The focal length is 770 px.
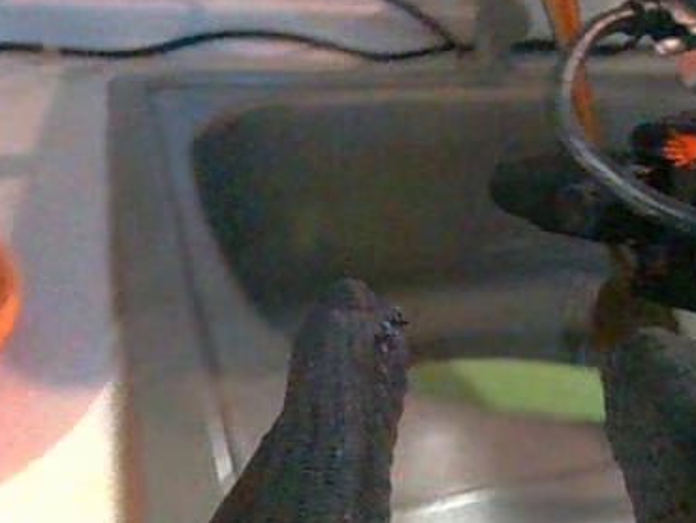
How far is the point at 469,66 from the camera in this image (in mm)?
550

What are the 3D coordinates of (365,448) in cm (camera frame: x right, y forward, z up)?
(0.2, 7.2, -1.8)

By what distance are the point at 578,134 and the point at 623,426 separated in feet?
0.396

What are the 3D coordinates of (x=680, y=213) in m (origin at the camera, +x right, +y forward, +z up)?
(0.081, 0.176, 0.012)

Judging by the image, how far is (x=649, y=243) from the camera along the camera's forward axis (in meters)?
0.227

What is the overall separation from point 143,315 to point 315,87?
289 millimetres

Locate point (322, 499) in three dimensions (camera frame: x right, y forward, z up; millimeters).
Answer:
(-2, 64, -21)

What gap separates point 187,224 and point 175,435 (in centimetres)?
12.7

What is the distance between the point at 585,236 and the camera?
0.763 feet

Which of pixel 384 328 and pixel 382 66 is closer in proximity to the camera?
pixel 384 328

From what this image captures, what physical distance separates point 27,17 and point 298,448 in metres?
0.500

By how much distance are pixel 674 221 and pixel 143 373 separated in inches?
5.56

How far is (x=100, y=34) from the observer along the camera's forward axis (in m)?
0.515

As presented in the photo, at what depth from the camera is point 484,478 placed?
0.537ft

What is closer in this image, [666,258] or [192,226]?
[666,258]

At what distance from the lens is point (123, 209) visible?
303 mm

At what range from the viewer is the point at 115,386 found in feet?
0.655

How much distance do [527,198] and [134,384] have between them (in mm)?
137

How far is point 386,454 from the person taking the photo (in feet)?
0.261

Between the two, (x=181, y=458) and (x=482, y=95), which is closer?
(x=181, y=458)

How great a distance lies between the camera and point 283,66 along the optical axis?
1.737ft

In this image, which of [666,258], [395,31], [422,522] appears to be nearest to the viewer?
[422,522]

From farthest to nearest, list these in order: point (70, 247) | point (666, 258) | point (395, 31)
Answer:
point (395, 31)
point (70, 247)
point (666, 258)
